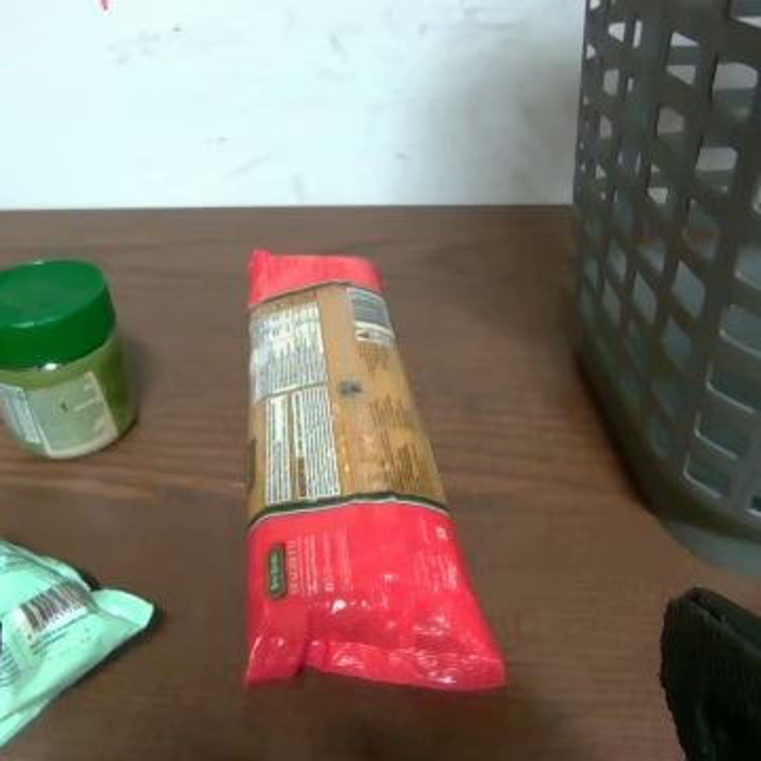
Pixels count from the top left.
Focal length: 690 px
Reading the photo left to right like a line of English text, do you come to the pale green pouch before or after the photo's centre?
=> Before
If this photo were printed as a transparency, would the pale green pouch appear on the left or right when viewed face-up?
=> Left
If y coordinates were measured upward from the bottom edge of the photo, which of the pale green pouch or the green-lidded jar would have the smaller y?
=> The pale green pouch
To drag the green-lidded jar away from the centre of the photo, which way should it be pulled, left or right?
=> Left
